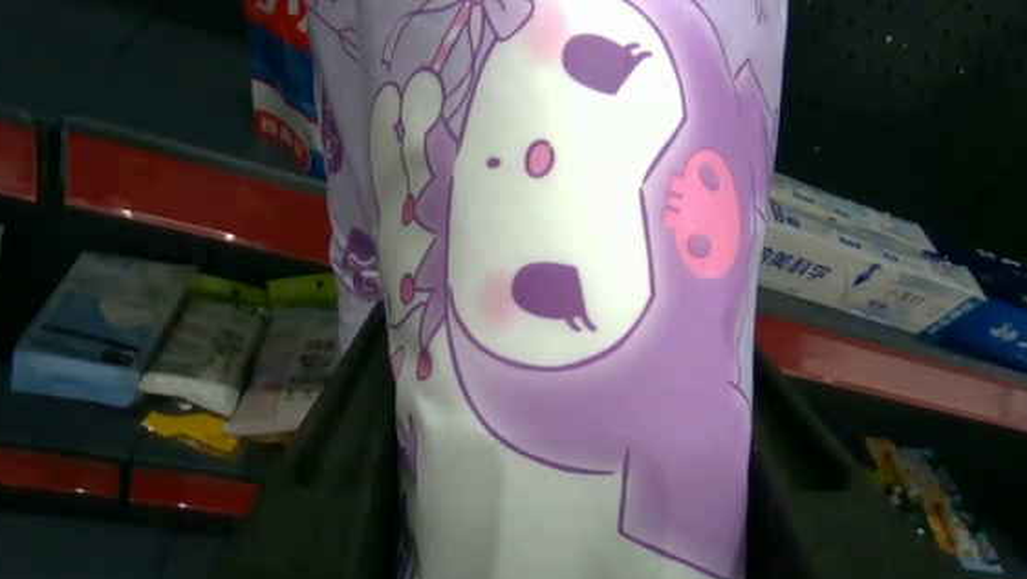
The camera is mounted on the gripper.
Teleop here, how wide is the package at 86,347 so I can set the jaws (cm)? Format: JSON
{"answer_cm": 12.9}

Can u tell how long the package at 86,347 is
Measure in cm. Format: JSON
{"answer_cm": 18.3}

From this vantage point, how far off is the package at 86,347 (cm)? Format: JSON
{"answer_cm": 67.0}

